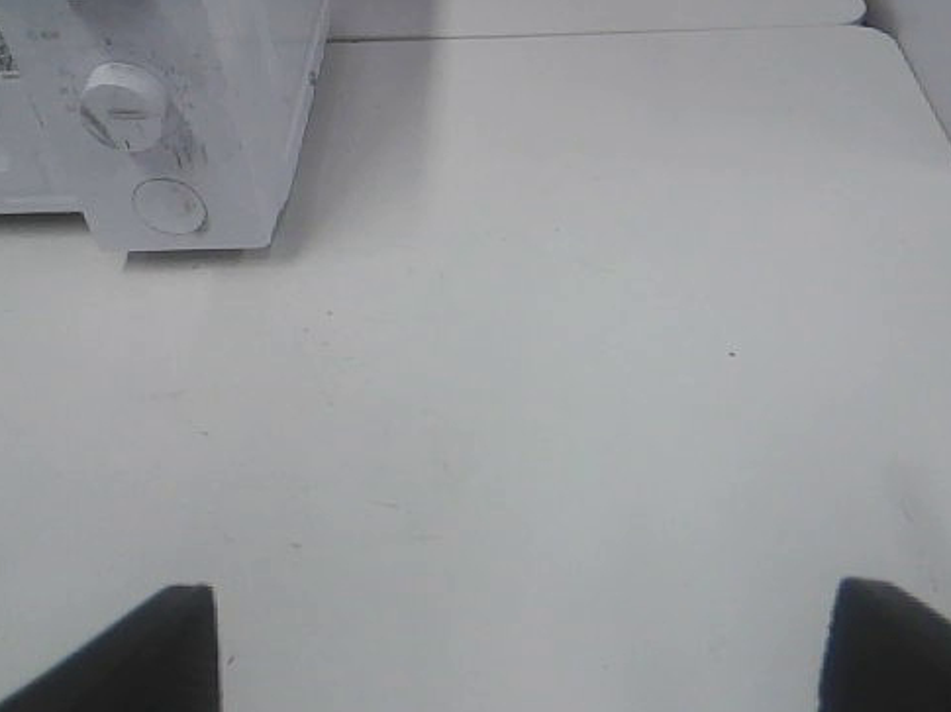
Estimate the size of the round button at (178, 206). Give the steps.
Actual size ≈ 3.6 cm
Edge pixels: (134, 206), (204, 206)
Apparent size = 204 - 134 = 70 px
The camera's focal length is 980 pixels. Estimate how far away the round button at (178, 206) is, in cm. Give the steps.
Distance from the camera = focal length * actual size / apparent size = 980 * 3.6 / 70 = 50.4 cm
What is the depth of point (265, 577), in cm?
40.8
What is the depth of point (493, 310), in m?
0.512
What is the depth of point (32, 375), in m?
0.490
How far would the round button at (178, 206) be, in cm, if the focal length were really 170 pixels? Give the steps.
Distance from the camera = focal length * actual size / apparent size = 170 * 3.6 / 70 = 8.7 cm
